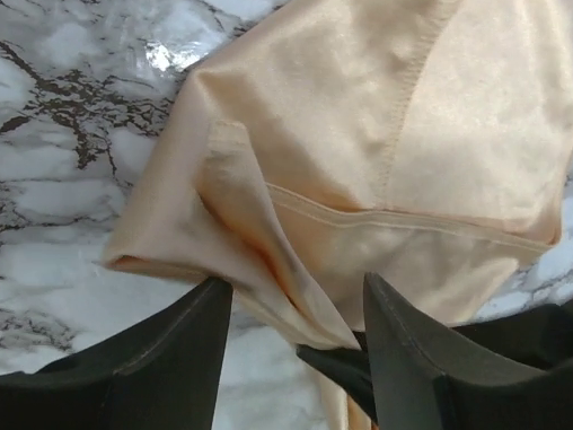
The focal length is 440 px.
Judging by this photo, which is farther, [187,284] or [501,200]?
[501,200]

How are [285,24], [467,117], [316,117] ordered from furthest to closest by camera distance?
1. [467,117]
2. [316,117]
3. [285,24]

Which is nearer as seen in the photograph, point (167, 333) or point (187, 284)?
point (167, 333)

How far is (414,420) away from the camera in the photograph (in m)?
0.070

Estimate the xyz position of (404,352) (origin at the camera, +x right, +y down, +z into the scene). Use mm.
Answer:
(22, 26, 80)

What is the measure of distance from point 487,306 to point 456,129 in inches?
6.12

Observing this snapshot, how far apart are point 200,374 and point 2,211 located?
9.1 centimetres

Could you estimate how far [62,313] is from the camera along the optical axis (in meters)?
0.167

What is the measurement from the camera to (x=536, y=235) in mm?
307

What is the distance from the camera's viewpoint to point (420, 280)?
260mm

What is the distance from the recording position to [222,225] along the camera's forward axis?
0.168 metres

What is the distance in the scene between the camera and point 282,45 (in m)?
0.169

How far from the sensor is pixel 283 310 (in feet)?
0.588

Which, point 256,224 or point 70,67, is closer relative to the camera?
point 70,67

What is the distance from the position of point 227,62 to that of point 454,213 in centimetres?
16.2

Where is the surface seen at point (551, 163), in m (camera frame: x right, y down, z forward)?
(0.182, -0.036, 0.292)

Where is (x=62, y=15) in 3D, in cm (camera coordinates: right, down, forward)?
(-6.7, -6.0, 13.9)

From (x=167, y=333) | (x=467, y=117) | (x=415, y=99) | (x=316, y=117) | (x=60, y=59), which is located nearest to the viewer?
(x=167, y=333)

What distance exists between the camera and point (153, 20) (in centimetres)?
15.1

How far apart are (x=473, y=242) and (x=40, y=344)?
9.19 inches

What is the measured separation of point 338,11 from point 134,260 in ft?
0.397

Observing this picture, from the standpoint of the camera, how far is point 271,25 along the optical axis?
0.166 m

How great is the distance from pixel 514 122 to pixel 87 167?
9.22 inches
